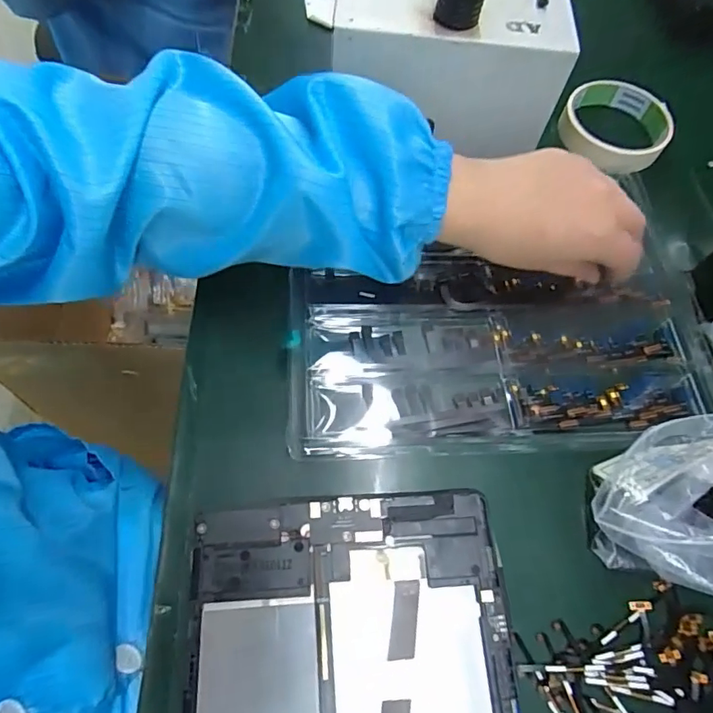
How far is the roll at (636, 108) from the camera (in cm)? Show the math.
Endpoints: (568, 97), (661, 152)
True size ~ 9.1 cm
Apparent size = sqrt((661 - 568)**2 + (152 - 97)**2) = 108 px
Focal length ~ 510 px
Distance from the camera = focal length * true size / apparent size = 510 * 9.1 / 108 = 43.0 cm
